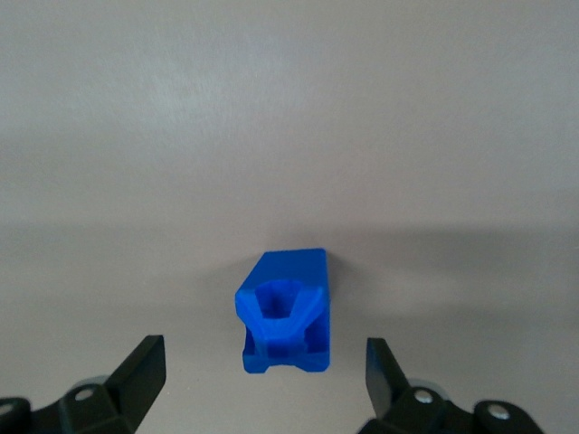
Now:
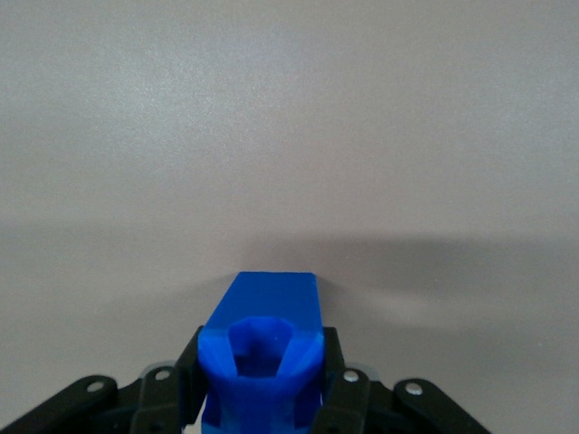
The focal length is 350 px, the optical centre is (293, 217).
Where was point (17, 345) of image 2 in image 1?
[87, 310]
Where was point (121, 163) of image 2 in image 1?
[159, 165]
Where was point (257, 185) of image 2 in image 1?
[267, 179]
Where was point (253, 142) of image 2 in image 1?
[263, 144]
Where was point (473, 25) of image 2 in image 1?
[442, 39]
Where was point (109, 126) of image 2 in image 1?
[148, 136]
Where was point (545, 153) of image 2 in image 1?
[508, 144]
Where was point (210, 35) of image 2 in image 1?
[225, 59]
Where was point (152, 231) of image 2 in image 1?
[185, 218]
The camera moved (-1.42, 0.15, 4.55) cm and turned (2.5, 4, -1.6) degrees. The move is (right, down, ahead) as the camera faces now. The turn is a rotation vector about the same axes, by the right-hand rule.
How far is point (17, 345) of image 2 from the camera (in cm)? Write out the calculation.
Same point in image 1: (87, 310)
Lens distortion: small
With the camera's turn undone = (87, 310) rotated by (-2.5, -4, 1.6) degrees = (47, 325)
Parallax in x = 47 - 17 = 30 px
Pixels from centre = 47 - 293 = -246 px
Depth = (focal length · move right - pixels from centre · move ahead) / parallax = (350 · (-1.42) - (-246) · 4.55) / 30 = (-497 - (-1119.3)) / 30 = 622.3 / 30 = 20.7 cm
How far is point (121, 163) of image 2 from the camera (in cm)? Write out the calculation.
Same point in image 1: (159, 165)
Lens distortion: small
With the camera's turn undone = (159, 165) rotated by (-2.5, -4, 1.6) degrees = (132, 175)
Parallax in y = 175 - 163 = 12 px
Pixels from centre = 175 - 217 = -42 px
Depth = (focal length · move down - pixels from centre · move ahead) / parallax = (350 · 0.15 - (-42) · 4.55) / 12 = (52.5 - (-191.1)) / 12 = 243.6 / 12 = 20.3 cm
